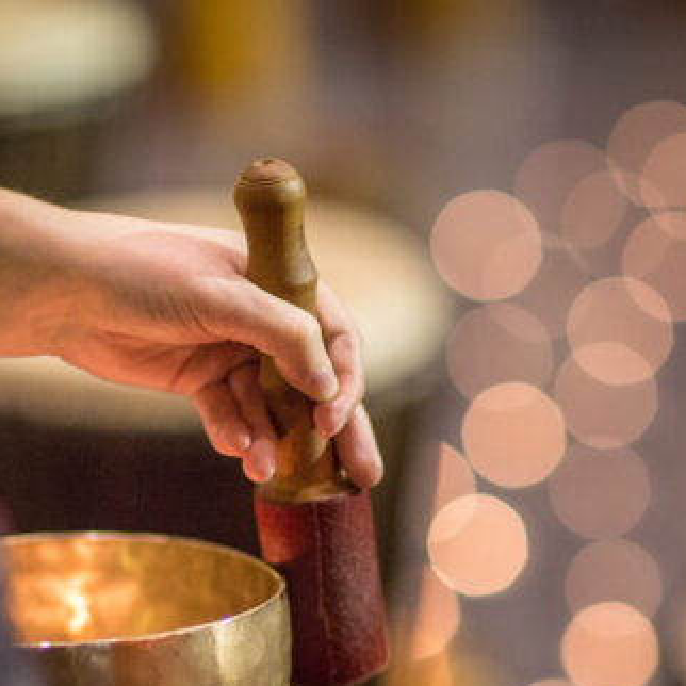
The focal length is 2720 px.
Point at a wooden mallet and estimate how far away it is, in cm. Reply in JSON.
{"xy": [307, 467], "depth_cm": 102.1}
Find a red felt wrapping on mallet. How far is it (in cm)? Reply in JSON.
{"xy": [329, 586], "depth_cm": 101.4}
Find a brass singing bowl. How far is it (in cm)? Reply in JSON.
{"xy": [148, 661], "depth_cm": 94.1}
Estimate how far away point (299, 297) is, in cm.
99.4
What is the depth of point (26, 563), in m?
1.06
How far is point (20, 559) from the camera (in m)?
1.06
